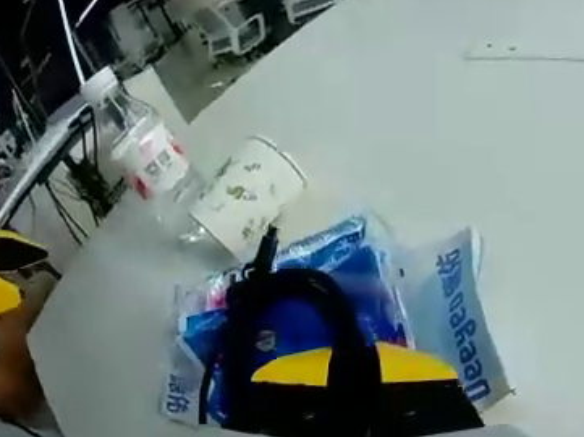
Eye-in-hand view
**Question:** If a robot cleared objects in order of distance from the camera, farthest first, would the packets @ (450, 318) be cleared before the cup?
**Answer:** no

**Question:** Viewed in portrait after an anticlockwise quarter-turn, does the packets @ (450, 318) lie toward the top or bottom?
**Answer:** top

**Question:** If I crop a thin strip at a time from the right side, which of the packets @ (450, 318) or the cup stays in the picture longer?
**Answer:** the cup

**Question:** With pixel rows counted downward from the top edge, which has the smaller row number, the packets @ (450, 318) or the cup?
**Answer:** the cup

**Question:** For a time-of-flight sensor at the lens, would the cup or the packets @ (450, 318) return its echo earlier? Answer the cup or the packets @ (450, 318).
**Answer:** the packets

